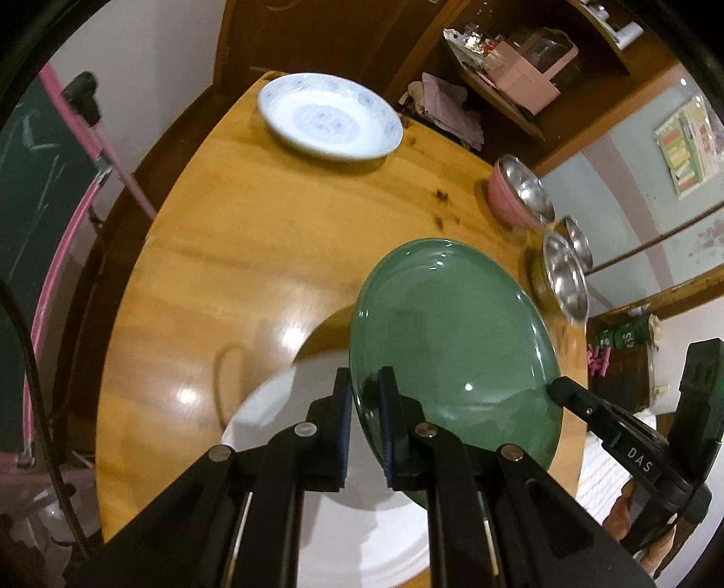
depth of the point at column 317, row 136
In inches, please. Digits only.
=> 10.8
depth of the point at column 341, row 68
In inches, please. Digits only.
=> 36.3
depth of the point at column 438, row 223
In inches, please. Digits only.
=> 12.3
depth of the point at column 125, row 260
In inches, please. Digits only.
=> 27.3
